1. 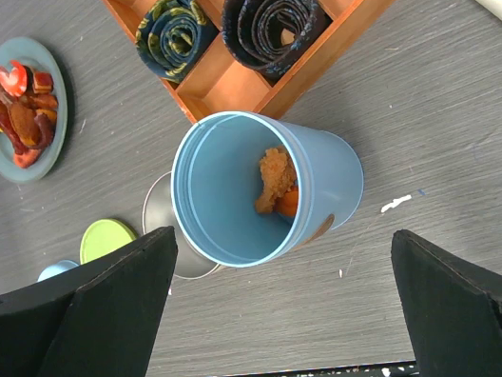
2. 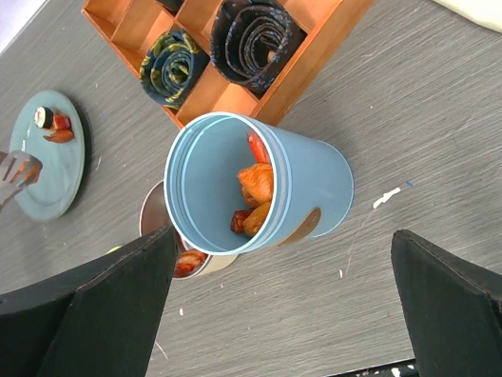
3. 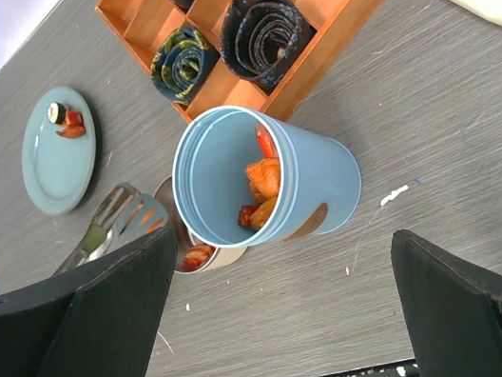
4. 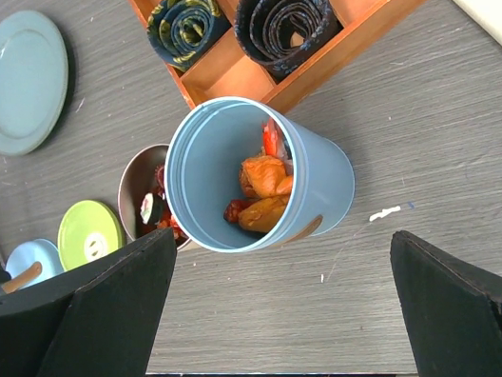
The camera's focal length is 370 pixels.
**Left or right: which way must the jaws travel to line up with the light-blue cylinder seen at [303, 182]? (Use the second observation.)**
To reach the light-blue cylinder seen at [303, 182], the hand has to go right.

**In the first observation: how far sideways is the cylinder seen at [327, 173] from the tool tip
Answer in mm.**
The left/right displacement of the cylinder seen at [327, 173] relative to the tool tip is 31 millimetres to the right.

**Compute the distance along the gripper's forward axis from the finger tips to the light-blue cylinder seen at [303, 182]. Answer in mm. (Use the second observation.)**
Moving straight along its axis, the tool tip reaches the level of the light-blue cylinder seen at [303, 182] after 101 millimetres.

